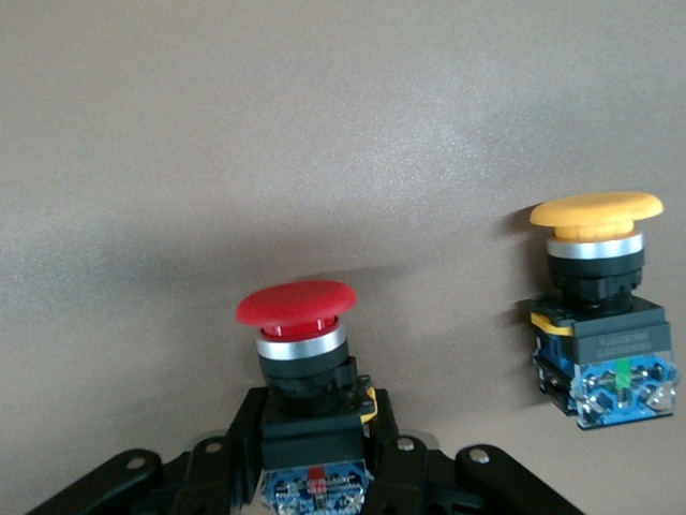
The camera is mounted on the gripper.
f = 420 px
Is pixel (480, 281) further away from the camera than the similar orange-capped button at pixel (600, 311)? Yes
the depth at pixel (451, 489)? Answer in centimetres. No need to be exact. Roughly 10 centimetres
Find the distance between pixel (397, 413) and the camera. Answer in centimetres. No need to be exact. Roughly 17 centimetres
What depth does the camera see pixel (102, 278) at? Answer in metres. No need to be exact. Roughly 0.15 metres
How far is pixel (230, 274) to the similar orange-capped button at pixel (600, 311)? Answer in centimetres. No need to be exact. Roughly 13 centimetres
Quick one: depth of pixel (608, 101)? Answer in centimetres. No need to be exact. Roughly 15 centimetres
